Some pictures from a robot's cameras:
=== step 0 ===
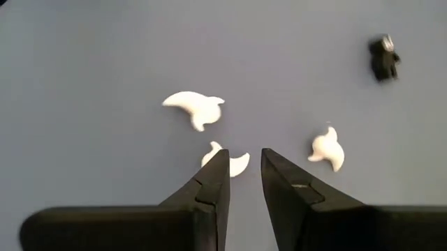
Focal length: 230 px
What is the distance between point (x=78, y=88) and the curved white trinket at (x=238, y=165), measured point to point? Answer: 102 mm
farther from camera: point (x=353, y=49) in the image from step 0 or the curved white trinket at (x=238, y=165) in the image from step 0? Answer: point (x=353, y=49) in the image from step 0
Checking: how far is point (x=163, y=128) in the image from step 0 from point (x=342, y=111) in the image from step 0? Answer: 130 mm
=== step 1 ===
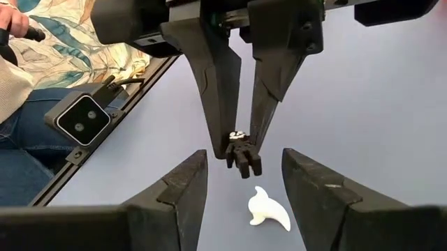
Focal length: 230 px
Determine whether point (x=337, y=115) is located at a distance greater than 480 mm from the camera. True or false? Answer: false
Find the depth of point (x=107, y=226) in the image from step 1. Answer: 36 mm
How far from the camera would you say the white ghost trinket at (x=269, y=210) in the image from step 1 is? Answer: 162 mm
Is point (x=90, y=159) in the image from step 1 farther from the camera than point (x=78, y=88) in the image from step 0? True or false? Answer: true
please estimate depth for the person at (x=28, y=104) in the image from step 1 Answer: 550 mm
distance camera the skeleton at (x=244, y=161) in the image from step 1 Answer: 107 mm
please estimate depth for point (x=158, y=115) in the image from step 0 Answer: 136 mm
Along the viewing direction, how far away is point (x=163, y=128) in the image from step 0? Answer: 136 mm
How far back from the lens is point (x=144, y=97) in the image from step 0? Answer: 134 mm
